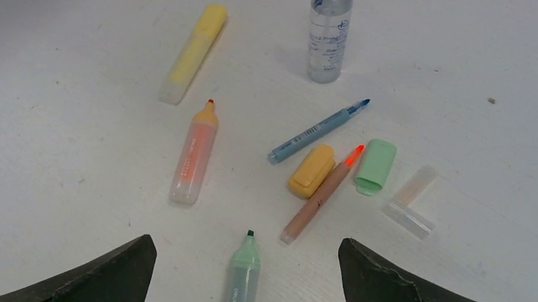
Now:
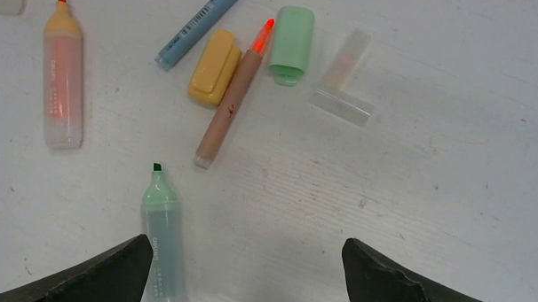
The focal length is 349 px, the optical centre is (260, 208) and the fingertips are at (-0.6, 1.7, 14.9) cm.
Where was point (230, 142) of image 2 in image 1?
[312, 228]
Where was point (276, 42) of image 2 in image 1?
[364, 162]
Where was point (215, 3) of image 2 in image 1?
[322, 126]
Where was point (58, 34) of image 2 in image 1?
[203, 123]
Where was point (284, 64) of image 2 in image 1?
[368, 178]
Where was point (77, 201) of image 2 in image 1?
[177, 246]
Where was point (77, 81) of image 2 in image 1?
[205, 157]
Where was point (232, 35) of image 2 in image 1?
[332, 150]
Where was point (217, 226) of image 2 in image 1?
[286, 293]
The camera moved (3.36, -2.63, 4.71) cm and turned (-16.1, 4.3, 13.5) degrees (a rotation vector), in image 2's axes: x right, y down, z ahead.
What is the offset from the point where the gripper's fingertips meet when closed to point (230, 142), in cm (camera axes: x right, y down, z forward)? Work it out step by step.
In image 1: (312, 228)
Lens distortion: small
Without the rotation = (312, 228) rotated by (16.1, -4.3, -13.5) degrees = (278, 120)
Shift in x = 278 − 230 = 48 px
Pixels from centre = 278 − 260 = 18 px
Depth = (focal length × move right − pixels from centre × move ahead) ÷ shift = (349 × 3.36 − 18 × 4.71) ÷ 48 = (1172.64 − 84.78) ÷ 48 = 1087.86 ÷ 48 = 22.7 cm
Right of the camera = (x − centre x) × depth ÷ focal length = (230 − 260) × 22.7 ÷ 349 = -2.0 cm
Down from the camera = (y − centre y) × depth ÷ focal length = (142 − 208) × 22.7 ÷ 349 = -4.3 cm
From the fingertips = (right, down, depth) − fingertips = (-2.0, -4.3, 22.7) − (-0.6, 1.7, 14.9) = (-1.4, -6.0, 7.8) cm
Between the fingers? no
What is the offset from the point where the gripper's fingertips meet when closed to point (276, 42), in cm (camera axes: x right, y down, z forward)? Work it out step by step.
In image 1: (364, 162)
Lens distortion: small
Without the rotation = (364, 162) rotated by (16.1, -4.3, -13.5) degrees = (318, 36)
Shift in x = 318 − 276 = 42 px
Pixels from centre = 318 − 260 = 58 px
Depth = (focal length × move right − pixels from centre × move ahead) ÷ shift = (349 × 3.36 − 58 × 4.71) ÷ 42 = (1172.64 − 273.18) ÷ 42 = 899.46 ÷ 42 = 21.4 cm
Right of the camera = (x − centre x) × depth ÷ focal length = (276 − 260) × 21.4 ÷ 349 = 1.0 cm
Down from the camera = (y − centre y) × depth ÷ focal length = (42 − 208) × 21.4 ÷ 349 = -10.2 cm
From the fingertips = (right, down, depth) − fingertips = (1.0, -10.2, 21.4) − (-0.6, 1.7, 14.9) = (1.6, -11.9, 6.5) cm
Between the fingers? no
